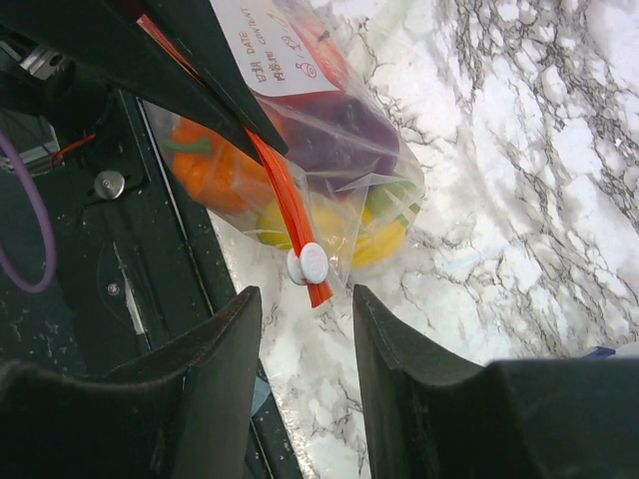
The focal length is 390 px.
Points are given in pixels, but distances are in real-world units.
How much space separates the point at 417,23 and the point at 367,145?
0.817 ft

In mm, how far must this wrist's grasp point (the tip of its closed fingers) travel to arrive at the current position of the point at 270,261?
226

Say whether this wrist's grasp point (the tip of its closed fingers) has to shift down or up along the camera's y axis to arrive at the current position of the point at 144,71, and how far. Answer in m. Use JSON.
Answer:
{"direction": "up", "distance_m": 0.070}

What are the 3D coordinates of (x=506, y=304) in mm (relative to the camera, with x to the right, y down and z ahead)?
(171, 59, 361)

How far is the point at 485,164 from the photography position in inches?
14.91

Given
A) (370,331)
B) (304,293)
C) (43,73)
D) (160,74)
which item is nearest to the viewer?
(370,331)

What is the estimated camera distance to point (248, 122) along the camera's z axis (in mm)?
148

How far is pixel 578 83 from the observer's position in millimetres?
387

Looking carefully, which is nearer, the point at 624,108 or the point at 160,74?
the point at 160,74

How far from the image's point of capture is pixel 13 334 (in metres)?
0.363

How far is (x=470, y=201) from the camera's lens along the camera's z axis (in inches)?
14.74

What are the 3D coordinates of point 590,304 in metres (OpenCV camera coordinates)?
(0.249, 0.059, 0.360)

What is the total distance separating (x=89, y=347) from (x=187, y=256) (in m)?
0.122

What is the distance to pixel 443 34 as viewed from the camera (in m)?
0.397

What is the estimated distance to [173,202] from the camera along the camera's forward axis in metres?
0.383

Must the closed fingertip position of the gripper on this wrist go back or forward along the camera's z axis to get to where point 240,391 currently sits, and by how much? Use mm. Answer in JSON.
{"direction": "back", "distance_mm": 45}

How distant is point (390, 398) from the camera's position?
6.0cm

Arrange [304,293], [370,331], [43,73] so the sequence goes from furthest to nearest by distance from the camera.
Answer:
[304,293], [43,73], [370,331]

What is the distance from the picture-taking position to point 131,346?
361 mm

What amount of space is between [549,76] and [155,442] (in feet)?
1.512

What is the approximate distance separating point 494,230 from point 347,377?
0.195m

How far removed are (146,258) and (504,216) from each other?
0.345 metres

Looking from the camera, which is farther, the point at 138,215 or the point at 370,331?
the point at 138,215

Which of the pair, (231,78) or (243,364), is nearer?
(243,364)

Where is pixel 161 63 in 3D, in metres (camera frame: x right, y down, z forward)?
(-0.048, -0.054, 0.117)

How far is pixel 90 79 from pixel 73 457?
401mm

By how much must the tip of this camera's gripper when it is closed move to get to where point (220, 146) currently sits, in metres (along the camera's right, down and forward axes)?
(-0.058, -0.080, 0.097)
